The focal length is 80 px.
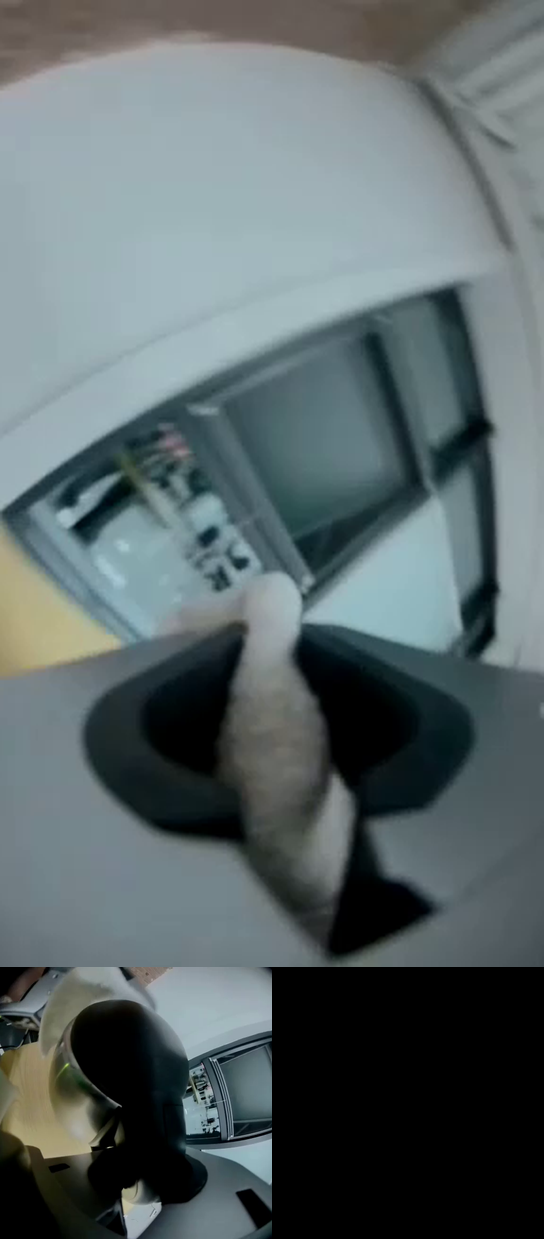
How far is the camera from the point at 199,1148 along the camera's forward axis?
671 millimetres

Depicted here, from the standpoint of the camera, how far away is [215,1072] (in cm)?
48.9

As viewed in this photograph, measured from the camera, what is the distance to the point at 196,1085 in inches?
55.46

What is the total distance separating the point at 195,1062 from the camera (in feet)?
1.96

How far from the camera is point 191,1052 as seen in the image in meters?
0.49

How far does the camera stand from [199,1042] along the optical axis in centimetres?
35.8

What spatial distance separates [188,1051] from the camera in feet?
1.56

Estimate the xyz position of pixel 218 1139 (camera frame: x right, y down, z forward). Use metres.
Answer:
(0.877, 0.404, 0.555)

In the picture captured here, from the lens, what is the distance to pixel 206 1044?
37.2 centimetres

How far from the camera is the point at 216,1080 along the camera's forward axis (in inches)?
19.55
